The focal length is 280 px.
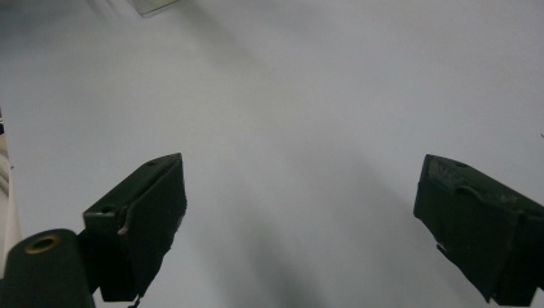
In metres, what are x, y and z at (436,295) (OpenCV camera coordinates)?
(0.083, 0.072, 0.139)

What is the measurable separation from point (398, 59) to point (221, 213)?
0.195 meters

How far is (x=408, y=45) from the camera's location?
249 millimetres

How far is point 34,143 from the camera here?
220mm

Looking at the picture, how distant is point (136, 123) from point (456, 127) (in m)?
0.239

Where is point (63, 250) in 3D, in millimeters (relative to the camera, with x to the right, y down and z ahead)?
(-43, 20, 58)

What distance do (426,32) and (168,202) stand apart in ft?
0.915

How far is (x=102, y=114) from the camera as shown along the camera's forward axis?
23.1 cm

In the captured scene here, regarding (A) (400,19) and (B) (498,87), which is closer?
(B) (498,87)

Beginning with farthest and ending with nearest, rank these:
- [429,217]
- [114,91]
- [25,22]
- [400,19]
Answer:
[25,22] > [400,19] > [114,91] > [429,217]

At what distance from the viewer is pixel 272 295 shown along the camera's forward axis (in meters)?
0.146

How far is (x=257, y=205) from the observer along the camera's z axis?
0.574 feet

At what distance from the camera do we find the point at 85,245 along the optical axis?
63 mm

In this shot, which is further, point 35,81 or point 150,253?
point 35,81

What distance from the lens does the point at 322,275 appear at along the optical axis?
0.149 metres

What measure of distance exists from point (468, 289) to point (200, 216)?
151mm

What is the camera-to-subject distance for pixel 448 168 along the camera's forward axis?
78mm
